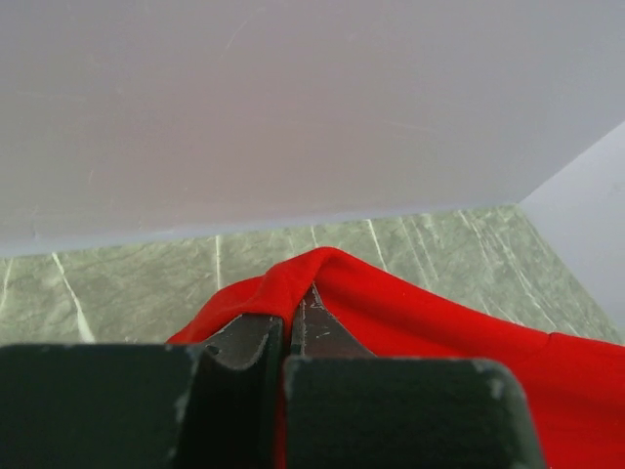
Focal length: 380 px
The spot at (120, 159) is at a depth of 18.0 centimetres.
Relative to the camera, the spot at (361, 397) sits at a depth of 3.1 centimetres.
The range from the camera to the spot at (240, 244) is 25.9 centimetres.
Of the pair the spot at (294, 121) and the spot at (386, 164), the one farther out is the spot at (386, 164).
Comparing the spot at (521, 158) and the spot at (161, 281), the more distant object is the spot at (521, 158).
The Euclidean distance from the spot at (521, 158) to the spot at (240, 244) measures 34.5 centimetres.
